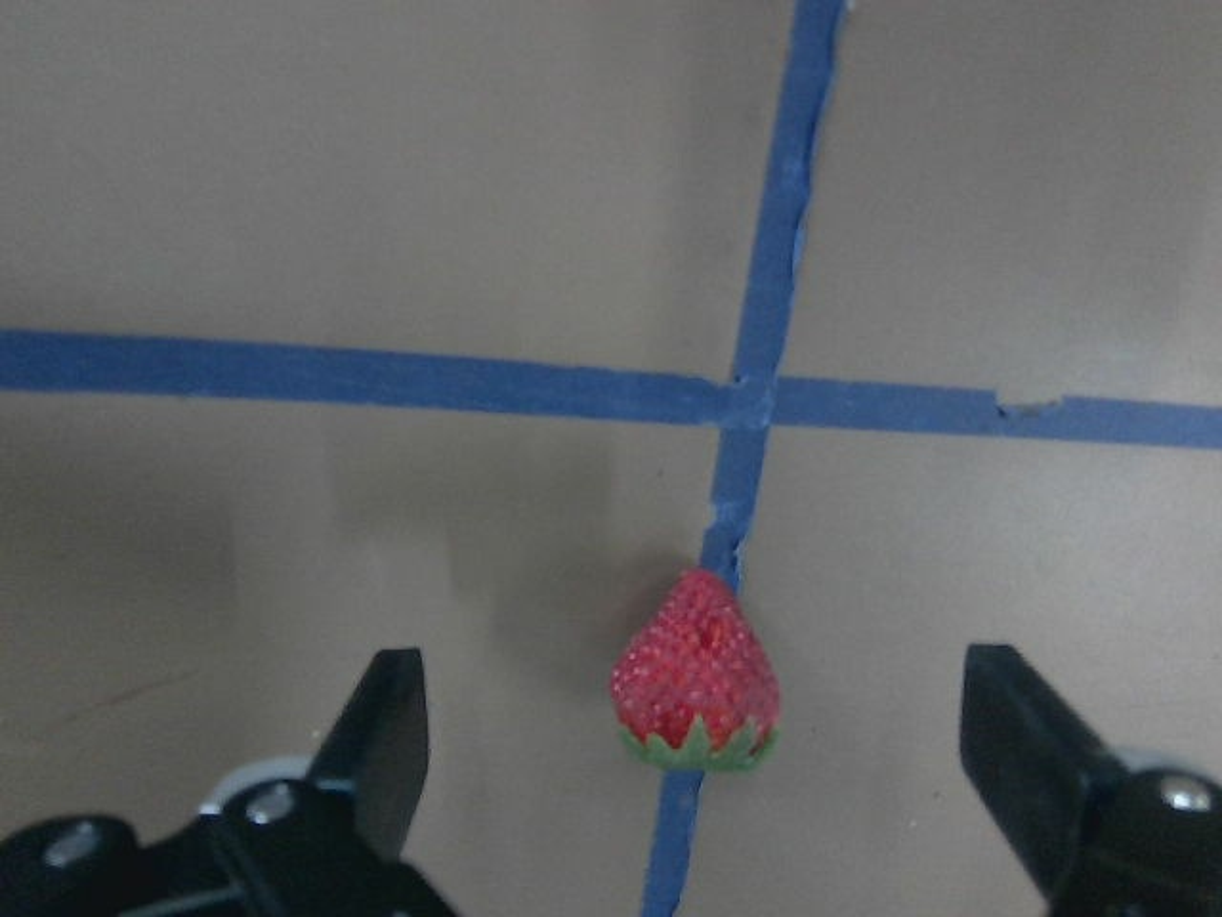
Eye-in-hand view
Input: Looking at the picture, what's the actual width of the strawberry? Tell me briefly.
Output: Maybe 3.0 centimeters.
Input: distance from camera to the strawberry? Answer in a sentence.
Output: It's roughly 15.9 centimeters from the lens.
